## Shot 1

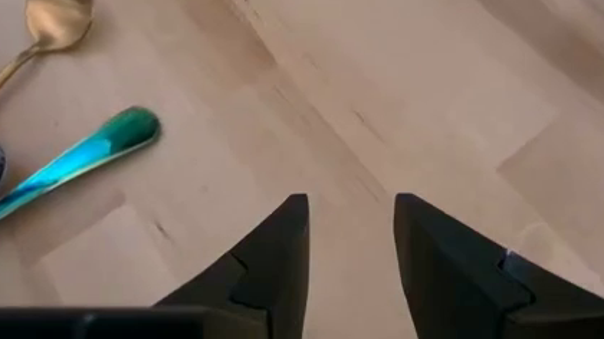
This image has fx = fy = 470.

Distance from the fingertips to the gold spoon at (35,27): 8 in.
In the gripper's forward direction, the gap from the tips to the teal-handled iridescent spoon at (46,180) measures 3 in.
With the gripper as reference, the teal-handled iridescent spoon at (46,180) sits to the left.
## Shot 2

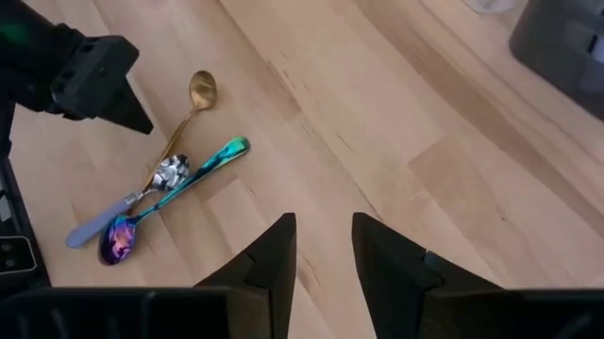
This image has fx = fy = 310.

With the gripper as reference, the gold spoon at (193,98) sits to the left.
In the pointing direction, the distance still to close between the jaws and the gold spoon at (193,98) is 10 in.
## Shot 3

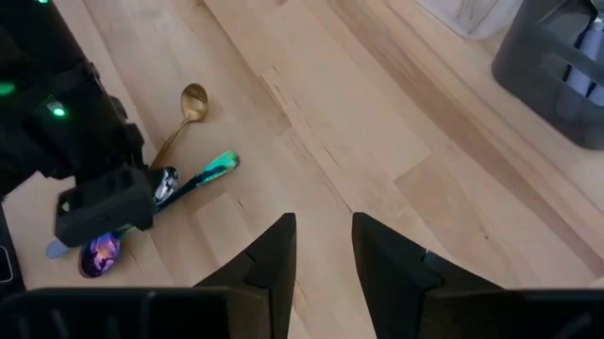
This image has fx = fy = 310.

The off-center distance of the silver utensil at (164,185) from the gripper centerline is 6 in left.
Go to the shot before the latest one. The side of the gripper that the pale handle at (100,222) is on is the left.
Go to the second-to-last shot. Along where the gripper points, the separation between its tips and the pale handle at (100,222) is 7 in.
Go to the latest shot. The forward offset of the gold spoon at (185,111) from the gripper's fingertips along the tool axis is 9 in.
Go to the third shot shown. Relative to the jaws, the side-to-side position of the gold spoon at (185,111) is 5 in left.
